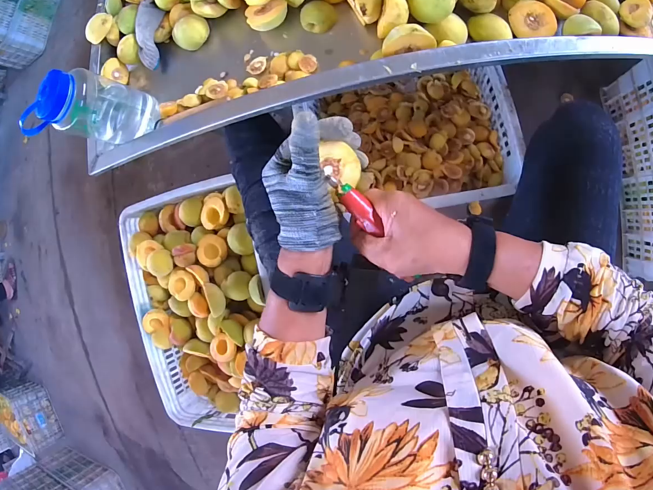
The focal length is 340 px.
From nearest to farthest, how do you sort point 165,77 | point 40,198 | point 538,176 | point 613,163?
point 613,163, point 538,176, point 165,77, point 40,198

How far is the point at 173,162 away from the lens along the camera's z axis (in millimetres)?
927

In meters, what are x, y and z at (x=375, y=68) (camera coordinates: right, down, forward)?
(0.056, -0.198, 0.347)

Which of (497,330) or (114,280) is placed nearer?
(497,330)

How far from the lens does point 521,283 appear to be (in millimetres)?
244

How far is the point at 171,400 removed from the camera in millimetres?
694

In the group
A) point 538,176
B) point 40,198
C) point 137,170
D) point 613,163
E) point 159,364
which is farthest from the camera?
point 40,198

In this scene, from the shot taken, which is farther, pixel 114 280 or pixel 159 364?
pixel 114 280

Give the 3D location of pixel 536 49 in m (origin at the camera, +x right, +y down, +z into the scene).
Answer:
(0.248, -0.223, 0.296)

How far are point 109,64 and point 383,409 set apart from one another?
64.1 centimetres

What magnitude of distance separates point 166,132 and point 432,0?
15.69 inches

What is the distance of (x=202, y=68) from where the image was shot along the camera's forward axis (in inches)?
19.27

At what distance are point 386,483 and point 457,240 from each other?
0.184 metres

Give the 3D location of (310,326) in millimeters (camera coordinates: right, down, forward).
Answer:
(-15, 77, 319)

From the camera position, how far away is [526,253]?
0.245 meters

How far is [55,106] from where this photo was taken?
0.945 ft

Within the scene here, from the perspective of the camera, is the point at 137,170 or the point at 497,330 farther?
the point at 137,170

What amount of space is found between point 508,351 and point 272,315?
211 mm

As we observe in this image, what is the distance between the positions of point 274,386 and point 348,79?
0.336m

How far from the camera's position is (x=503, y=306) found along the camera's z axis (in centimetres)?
32.6

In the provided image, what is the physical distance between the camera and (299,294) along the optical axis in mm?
302

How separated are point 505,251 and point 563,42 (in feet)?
0.951

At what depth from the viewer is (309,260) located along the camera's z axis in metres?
0.298
